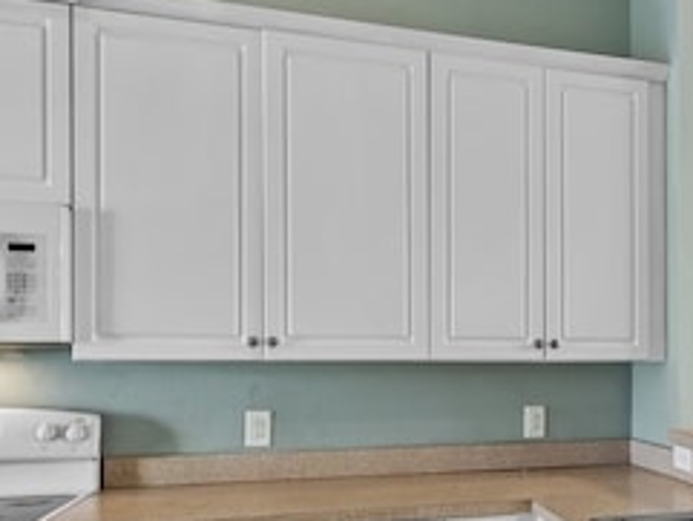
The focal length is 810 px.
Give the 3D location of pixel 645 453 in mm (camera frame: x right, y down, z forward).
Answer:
(1087, 700, 2762)

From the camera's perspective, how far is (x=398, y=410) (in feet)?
9.41

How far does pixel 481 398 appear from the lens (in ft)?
9.52

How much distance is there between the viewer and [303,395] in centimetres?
284

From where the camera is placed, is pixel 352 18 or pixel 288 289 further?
pixel 352 18

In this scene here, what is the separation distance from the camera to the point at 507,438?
2894 mm

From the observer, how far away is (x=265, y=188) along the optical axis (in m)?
2.59

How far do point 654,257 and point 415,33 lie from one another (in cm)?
108

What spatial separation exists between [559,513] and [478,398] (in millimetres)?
917

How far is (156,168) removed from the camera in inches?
101

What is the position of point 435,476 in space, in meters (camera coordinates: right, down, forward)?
(0.32, 0.75, 2.78)

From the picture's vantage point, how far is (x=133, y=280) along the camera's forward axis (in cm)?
252

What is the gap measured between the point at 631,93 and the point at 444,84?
655 millimetres

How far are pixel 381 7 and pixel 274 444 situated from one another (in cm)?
158

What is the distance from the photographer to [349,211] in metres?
2.62

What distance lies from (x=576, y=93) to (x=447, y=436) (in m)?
1.27

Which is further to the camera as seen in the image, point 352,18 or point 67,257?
point 352,18

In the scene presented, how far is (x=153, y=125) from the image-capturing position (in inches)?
101

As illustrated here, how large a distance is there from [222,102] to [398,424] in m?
1.18

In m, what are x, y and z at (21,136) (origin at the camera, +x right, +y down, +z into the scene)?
(-0.84, -0.31, 2.52)
